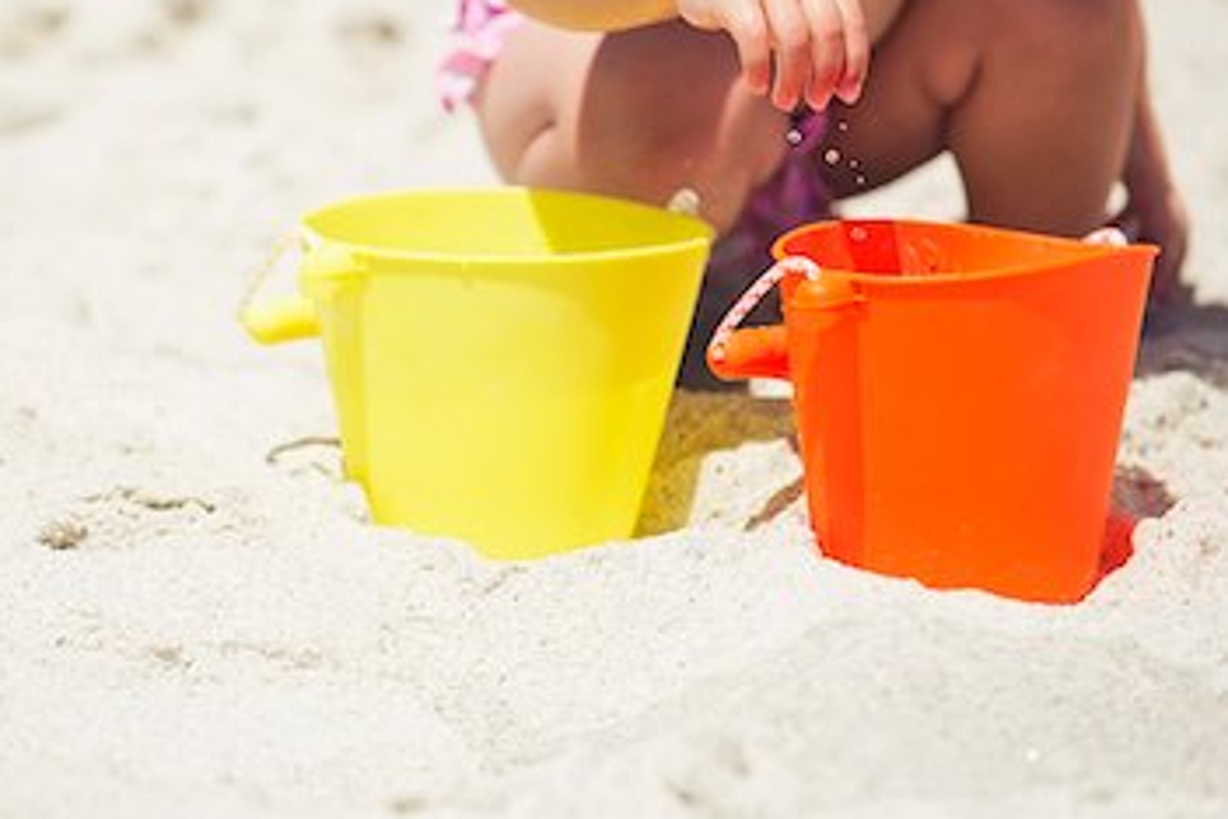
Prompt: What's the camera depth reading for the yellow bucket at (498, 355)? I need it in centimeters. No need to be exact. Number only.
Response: 129

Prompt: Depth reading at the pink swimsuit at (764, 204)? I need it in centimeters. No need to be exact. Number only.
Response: 157

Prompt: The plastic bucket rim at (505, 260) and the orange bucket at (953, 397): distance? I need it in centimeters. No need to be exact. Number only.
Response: 19

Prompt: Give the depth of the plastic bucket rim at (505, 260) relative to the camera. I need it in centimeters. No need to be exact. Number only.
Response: 127

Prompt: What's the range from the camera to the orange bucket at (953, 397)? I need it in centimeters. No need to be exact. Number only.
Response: 119

